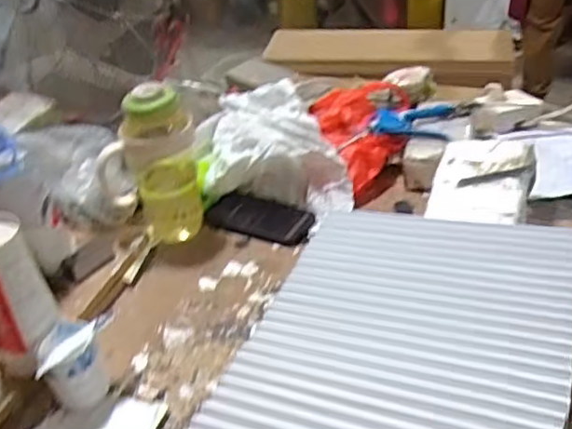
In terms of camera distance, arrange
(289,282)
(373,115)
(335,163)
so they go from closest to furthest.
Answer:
(289,282) → (335,163) → (373,115)

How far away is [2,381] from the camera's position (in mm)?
692

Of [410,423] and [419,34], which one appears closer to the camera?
[410,423]

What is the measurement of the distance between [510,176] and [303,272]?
280mm

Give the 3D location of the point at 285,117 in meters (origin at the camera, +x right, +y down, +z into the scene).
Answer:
(-0.001, -0.145, 0.953)

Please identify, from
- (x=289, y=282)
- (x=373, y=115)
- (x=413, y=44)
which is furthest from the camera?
(x=413, y=44)

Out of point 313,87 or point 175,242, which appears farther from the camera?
point 313,87

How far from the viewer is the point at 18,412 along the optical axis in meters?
0.69

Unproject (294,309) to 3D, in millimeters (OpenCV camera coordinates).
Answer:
(11, 119, 794)

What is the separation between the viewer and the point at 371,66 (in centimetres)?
206.2

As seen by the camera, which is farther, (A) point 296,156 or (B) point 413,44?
(B) point 413,44

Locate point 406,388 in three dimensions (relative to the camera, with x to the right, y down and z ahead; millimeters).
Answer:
(133, 192, 693)

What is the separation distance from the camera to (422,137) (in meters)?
0.96

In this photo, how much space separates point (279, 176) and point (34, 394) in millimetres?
437

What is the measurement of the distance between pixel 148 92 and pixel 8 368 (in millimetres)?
371

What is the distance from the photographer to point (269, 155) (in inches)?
36.56

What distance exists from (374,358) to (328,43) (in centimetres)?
153.9

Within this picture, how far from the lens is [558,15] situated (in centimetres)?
217.8

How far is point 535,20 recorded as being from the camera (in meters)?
2.23

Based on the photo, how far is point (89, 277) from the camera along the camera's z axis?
0.83 m

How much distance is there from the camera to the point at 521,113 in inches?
40.09

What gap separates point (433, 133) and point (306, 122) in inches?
7.82

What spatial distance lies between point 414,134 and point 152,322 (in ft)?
1.57
